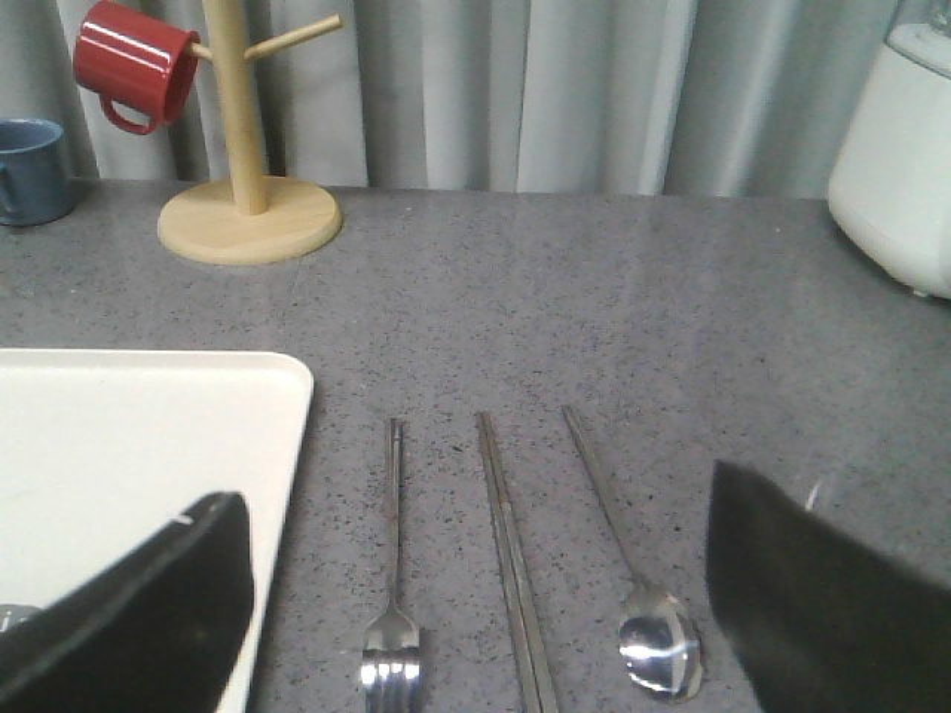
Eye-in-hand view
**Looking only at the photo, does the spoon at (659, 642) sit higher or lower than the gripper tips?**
Lower

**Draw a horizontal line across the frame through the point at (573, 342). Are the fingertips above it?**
No

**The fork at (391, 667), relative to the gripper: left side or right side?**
Left

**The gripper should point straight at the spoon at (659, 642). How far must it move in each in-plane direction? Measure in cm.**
Right 7.8 centimetres and down 16.7 centimetres

